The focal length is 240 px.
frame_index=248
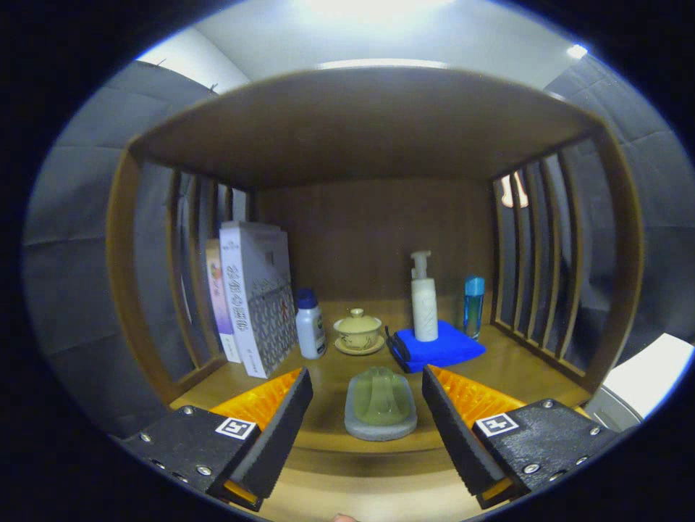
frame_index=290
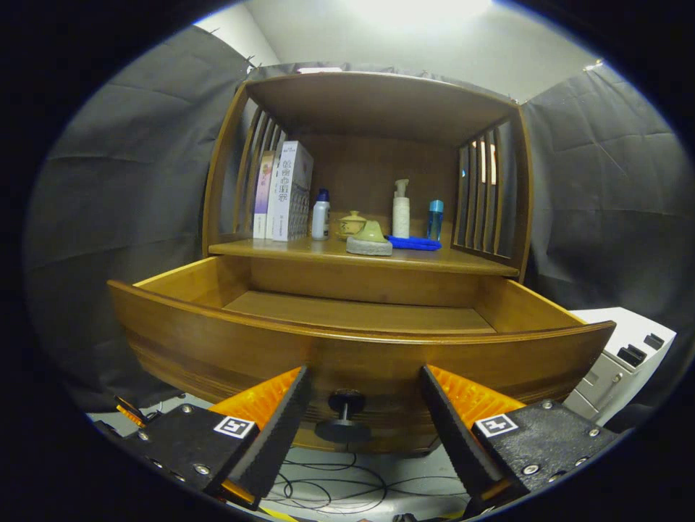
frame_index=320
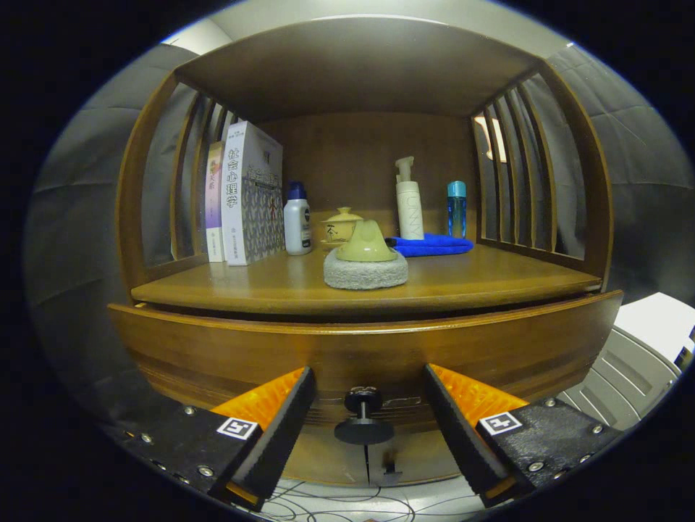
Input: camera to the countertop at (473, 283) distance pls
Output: 7.3 inches
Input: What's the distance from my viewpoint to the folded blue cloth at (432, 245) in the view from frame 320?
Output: 13.4 inches
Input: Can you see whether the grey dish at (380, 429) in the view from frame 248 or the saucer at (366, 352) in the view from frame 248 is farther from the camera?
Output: The saucer
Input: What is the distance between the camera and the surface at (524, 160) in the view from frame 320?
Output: 10.5 inches
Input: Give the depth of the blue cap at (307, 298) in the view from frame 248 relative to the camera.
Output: 14.5 inches
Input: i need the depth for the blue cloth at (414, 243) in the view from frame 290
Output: 20.3 inches
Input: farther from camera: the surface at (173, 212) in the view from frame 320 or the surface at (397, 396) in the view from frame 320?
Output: The surface at (173, 212) in the view from frame 320
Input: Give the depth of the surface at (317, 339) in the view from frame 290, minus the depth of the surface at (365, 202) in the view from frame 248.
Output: -13.2 inches
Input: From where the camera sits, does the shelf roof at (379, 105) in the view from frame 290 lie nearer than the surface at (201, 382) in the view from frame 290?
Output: No
